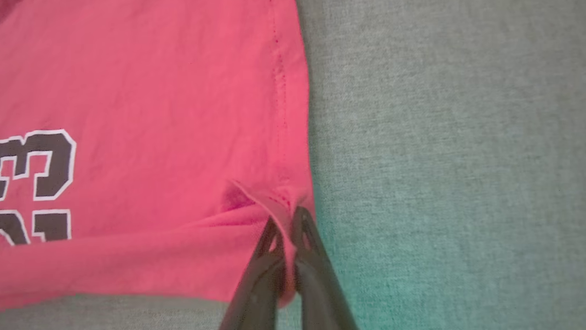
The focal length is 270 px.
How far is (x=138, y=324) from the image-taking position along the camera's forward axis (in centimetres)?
13.3

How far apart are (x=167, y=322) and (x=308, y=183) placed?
0.341 ft

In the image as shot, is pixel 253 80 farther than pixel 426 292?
Yes

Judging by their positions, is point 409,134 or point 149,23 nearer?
point 409,134

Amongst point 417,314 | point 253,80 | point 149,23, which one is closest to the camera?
point 417,314

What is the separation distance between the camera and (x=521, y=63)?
0.129m

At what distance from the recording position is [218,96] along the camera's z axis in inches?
5.77

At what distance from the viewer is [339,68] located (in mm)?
142

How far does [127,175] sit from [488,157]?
0.179 m

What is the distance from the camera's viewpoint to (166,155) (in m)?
0.144

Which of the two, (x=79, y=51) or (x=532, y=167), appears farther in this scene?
(x=79, y=51)

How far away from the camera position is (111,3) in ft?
0.580

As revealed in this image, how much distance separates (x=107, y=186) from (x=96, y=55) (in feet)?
0.280

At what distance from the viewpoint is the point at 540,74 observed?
0.127 m

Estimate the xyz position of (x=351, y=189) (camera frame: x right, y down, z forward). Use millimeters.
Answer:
(28, 12, 128)

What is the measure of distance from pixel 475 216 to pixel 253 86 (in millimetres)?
122

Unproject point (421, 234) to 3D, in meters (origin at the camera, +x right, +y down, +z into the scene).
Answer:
(0.058, 0.031, 0.120)

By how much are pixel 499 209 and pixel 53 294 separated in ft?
0.763

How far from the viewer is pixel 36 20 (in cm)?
19.0

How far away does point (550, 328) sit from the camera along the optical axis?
0.106 m

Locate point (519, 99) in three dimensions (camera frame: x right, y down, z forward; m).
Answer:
(0.103, -0.030, 0.126)

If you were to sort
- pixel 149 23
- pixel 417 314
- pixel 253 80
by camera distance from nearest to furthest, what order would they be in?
pixel 417 314 < pixel 253 80 < pixel 149 23
